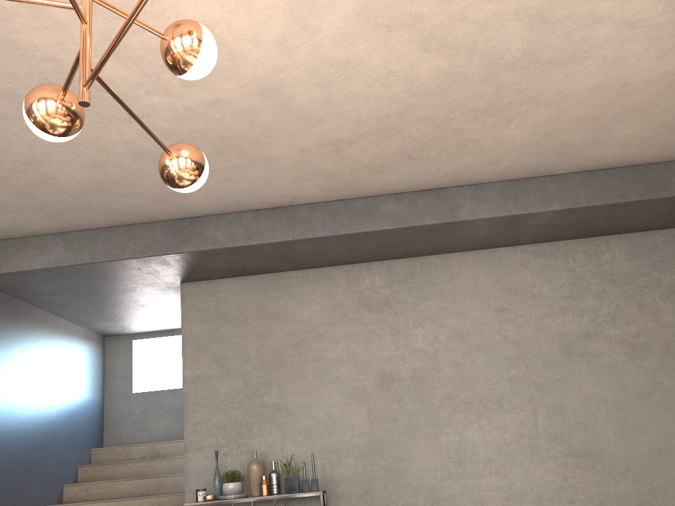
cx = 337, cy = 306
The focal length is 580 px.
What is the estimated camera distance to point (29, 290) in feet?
17.1

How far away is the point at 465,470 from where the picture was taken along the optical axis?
479cm

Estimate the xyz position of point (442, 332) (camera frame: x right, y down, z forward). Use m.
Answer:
(0.92, 0.23, 5.10)

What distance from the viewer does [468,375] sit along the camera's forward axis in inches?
196

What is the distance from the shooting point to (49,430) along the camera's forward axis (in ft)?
18.6

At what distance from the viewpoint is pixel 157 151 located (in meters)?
3.75

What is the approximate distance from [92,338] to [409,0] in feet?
17.9

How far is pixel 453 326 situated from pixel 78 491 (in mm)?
4023

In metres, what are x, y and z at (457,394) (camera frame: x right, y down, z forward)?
(1.02, 0.75, 4.95)

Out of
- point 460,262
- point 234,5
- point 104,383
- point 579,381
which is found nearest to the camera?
point 234,5

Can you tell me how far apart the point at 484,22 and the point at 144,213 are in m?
2.90

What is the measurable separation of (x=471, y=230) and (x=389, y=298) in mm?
941

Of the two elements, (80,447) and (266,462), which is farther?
(80,447)

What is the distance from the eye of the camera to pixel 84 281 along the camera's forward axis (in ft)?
16.8

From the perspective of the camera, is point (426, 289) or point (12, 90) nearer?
point (12, 90)

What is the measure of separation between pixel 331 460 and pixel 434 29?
338 cm

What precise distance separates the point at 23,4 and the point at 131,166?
1.42 meters

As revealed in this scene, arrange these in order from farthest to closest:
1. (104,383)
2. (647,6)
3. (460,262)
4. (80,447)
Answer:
(104,383)
(80,447)
(460,262)
(647,6)

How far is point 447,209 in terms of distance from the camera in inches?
181

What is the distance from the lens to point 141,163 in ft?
12.7

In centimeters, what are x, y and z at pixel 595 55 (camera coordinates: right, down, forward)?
(143, -139, 322)

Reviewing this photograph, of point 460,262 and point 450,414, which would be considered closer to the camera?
point 450,414

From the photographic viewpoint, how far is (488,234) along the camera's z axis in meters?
4.90
